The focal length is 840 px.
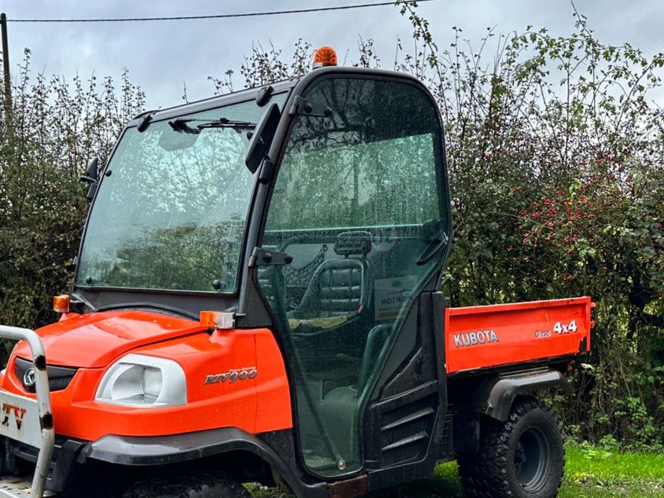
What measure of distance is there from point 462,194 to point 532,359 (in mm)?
3052

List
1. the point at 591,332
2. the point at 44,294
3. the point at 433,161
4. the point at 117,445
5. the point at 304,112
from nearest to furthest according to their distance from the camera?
the point at 117,445 → the point at 304,112 → the point at 433,161 → the point at 591,332 → the point at 44,294

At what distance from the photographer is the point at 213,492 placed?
336 cm

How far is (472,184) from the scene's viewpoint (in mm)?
7854

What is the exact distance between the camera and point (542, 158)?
7922 mm

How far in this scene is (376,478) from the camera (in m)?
4.02

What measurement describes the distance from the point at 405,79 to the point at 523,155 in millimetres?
3800

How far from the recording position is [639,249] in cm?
728

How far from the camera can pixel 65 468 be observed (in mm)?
3224

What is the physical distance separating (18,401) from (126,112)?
20.1ft

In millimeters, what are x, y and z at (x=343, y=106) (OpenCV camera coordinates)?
(50, -664, 4004)

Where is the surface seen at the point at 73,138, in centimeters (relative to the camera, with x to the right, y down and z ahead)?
(-275, -118, 887)

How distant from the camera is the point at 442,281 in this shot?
446 cm

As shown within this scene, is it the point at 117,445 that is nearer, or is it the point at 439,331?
the point at 117,445

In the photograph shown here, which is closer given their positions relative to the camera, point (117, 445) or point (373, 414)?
point (117, 445)

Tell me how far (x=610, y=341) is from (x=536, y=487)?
2.83 meters

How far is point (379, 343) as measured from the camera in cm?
410

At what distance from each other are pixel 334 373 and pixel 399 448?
24.0 inches

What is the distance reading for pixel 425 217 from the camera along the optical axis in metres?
4.43

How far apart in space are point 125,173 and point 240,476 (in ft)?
5.45

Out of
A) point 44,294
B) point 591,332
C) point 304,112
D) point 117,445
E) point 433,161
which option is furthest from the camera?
point 44,294

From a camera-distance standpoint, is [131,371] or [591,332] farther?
[591,332]

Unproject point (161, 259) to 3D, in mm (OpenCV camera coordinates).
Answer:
(-792, 47, 3868)
